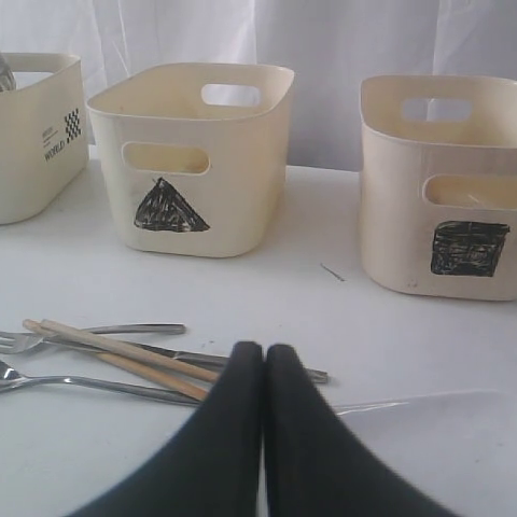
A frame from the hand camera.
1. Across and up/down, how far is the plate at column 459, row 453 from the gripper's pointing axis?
Move 0.120m to the right and 0.163m down.
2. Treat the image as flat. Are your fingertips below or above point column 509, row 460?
In the image, the fingertips are above point column 509, row 460.
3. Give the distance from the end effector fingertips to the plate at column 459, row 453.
0.253m from the fingertips.
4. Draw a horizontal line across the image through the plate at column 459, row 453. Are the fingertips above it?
Yes.
